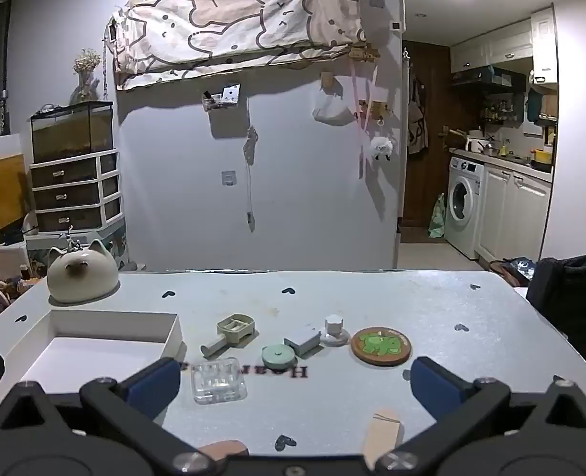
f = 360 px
From the viewpoint of this photo, pixel (x=367, y=87) is 1182 mm away.
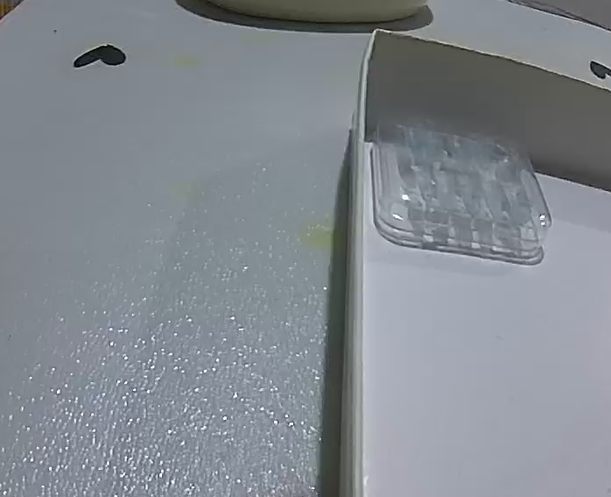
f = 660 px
From the viewpoint of this photo, pixel (x=235, y=412) is 183 mm away.
